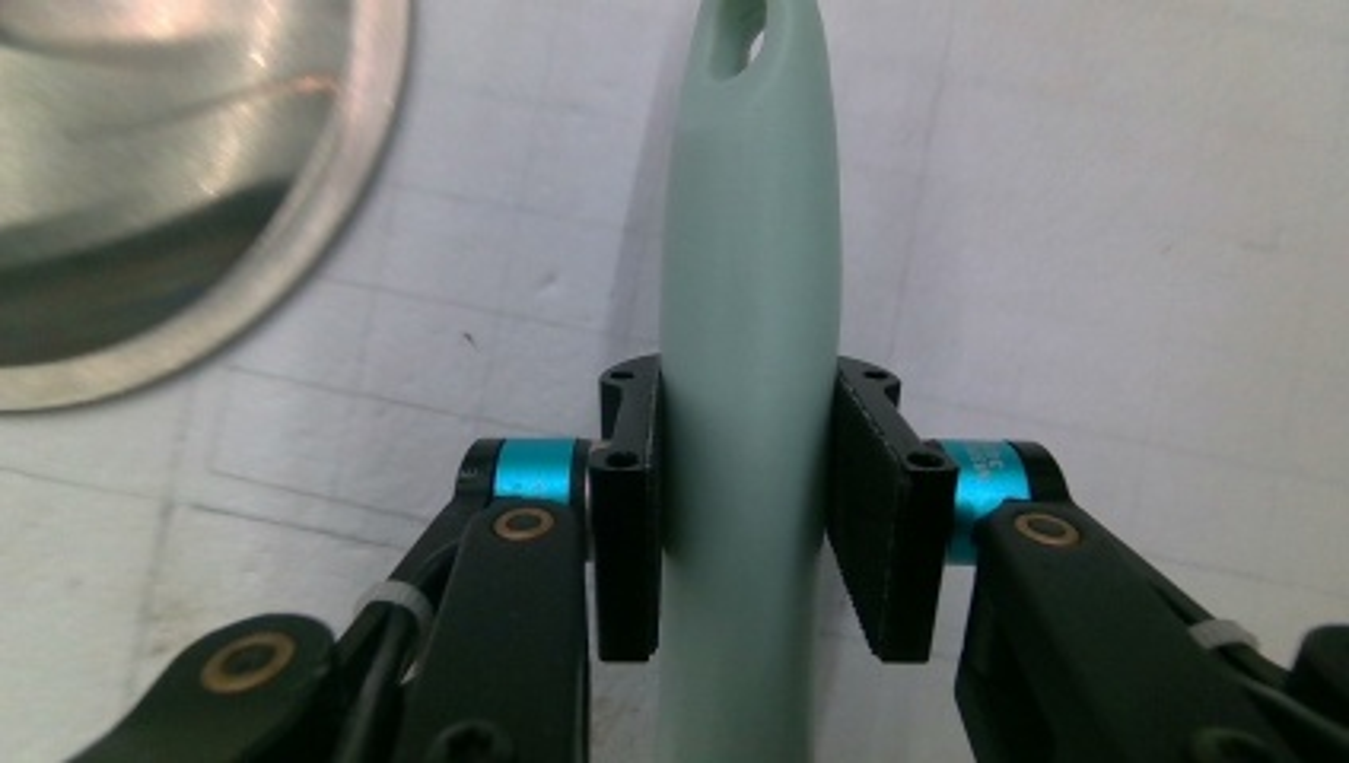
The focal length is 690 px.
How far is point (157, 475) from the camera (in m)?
0.125
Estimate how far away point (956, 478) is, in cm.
6.9
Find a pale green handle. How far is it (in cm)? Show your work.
Location: (752, 214)
Opposite edges: (662, 380), (831, 382)
Size in the image = √((831 − 662)² + (382 − 380)²) = 169 px
Real size ≈ 2.2 cm
Distance from the camera = focal length × real size / size in the image = 690 × 2.2 / 169 = 9.0 cm
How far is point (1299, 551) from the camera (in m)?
0.120
